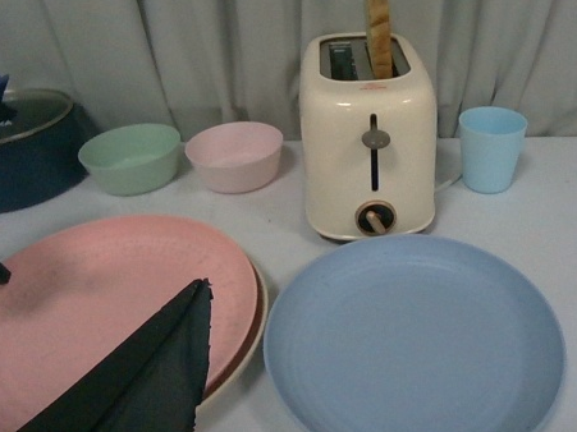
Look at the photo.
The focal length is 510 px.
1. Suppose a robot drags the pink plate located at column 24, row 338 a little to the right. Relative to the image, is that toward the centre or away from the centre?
toward the centre
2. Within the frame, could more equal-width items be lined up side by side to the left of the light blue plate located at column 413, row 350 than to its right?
yes
